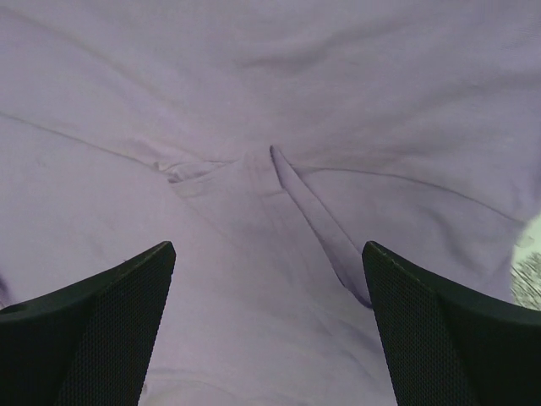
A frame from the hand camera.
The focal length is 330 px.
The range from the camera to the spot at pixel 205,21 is 215 millimetres.
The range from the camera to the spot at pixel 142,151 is 255 millimetres.
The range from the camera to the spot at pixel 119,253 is 286 millimetres.
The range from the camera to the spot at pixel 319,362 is 233 millimetres.
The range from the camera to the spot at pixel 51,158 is 295 millimetres.
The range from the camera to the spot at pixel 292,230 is 221 millimetres.
